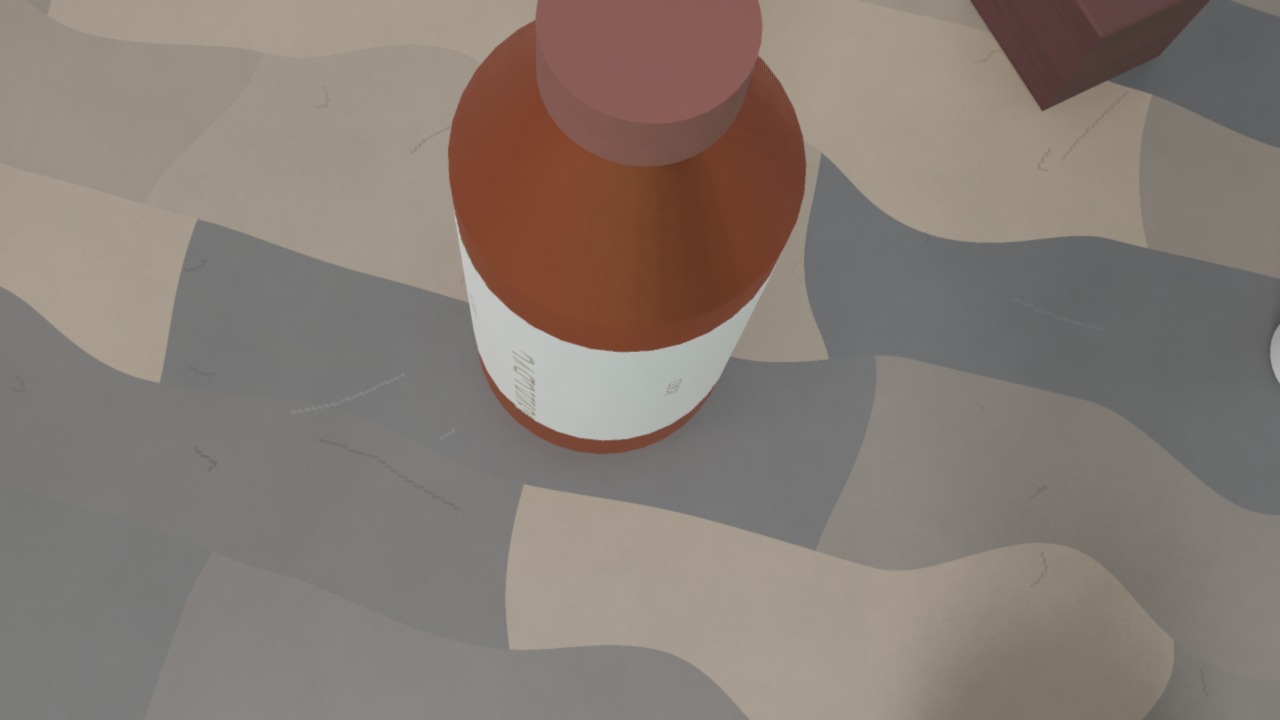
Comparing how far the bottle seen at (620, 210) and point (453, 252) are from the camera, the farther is point (453, 252).
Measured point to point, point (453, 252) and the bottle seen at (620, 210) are 4.9 inches apart.
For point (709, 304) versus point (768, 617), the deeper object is point (768, 617).
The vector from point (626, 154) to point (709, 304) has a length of 1.4 inches.
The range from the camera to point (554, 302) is 7.8 inches.
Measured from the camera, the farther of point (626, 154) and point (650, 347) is point (650, 347).
